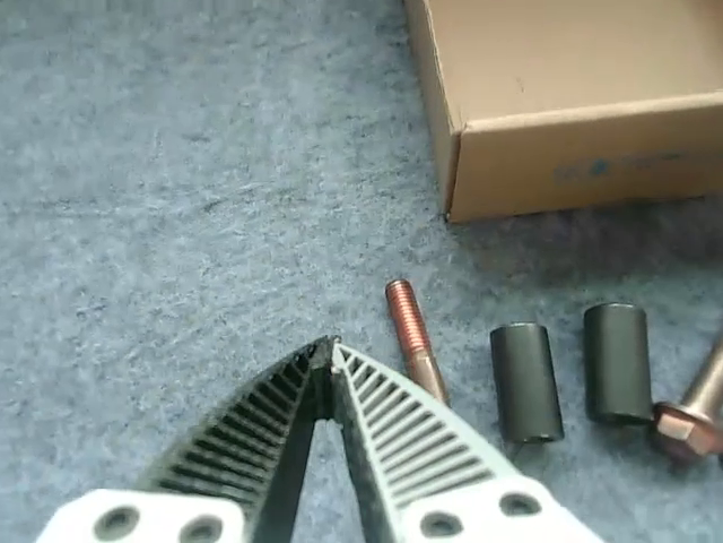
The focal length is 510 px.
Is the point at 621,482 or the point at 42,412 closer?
the point at 621,482

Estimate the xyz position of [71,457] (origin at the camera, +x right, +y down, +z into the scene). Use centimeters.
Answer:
(-9.5, 6.1, 16.8)

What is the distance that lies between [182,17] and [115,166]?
0.090 meters

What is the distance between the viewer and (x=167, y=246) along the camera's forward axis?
199 millimetres

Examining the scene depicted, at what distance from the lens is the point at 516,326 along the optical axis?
0.516 ft

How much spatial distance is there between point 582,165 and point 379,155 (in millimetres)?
79

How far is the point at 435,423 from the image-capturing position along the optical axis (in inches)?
3.80

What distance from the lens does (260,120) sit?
22.1 centimetres

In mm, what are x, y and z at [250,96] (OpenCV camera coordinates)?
(-49, -78, 227)

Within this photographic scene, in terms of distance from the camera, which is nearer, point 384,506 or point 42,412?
point 384,506

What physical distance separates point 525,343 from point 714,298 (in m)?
0.071

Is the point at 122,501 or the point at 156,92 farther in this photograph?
the point at 156,92

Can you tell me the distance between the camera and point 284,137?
0.708 ft

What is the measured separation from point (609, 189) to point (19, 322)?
0.218 meters

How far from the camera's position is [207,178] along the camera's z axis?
21.1cm

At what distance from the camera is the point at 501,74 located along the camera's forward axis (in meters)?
0.216

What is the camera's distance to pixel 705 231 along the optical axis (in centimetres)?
18.0

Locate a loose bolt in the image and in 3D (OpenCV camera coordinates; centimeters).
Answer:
(415,341), at (1.7, 2.2, 16.5)
